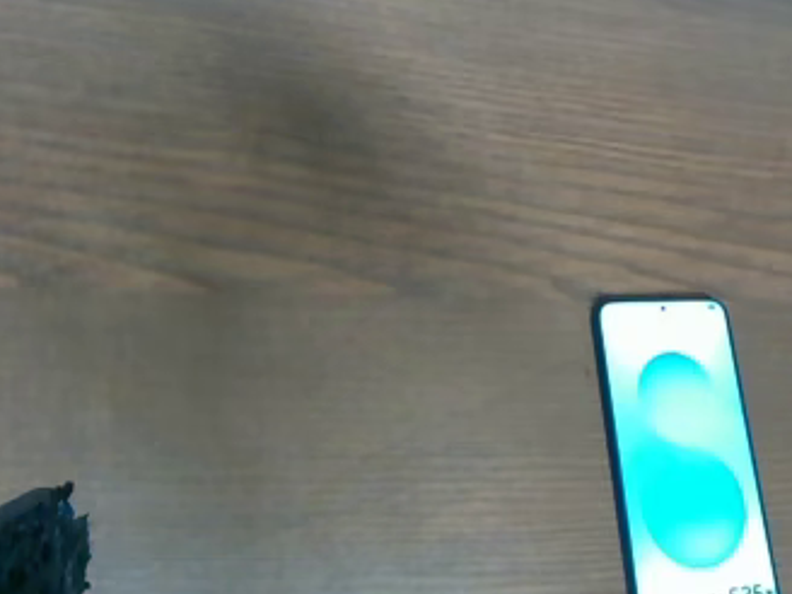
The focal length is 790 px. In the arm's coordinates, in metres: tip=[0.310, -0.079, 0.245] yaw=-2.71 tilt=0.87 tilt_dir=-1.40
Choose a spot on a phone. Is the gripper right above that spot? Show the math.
Phone: at (701, 583)
Spot straight below the gripper: (280, 558)
Error right in the image ≈ 0.190 m
Error up in the image ≈ -0.008 m
Image right, in the arm's axes = (cos(yaw), sin(yaw)) = (cos(-2.71), sin(-2.71)) = (-0.908, -0.418)
Image up, in the arm's axes = (-sin(yaw), cos(yaw)) = (0.418, -0.908)
Move = error right × image right + error up × image up = 0.190 × (-0.908, -0.418) + (-0.008) × (0.418, -0.908) = (-0.176, -0.072) m
Target = tip + move = (0.310, -0.079) + (-0.176, -0.072) = (0.134, -0.151) m
Length of the move = √((-0.176)² + (-0.072)²) = 0.190 m
Lined up (within 0.02 m)? 0.190 ≥ 0.02, so no
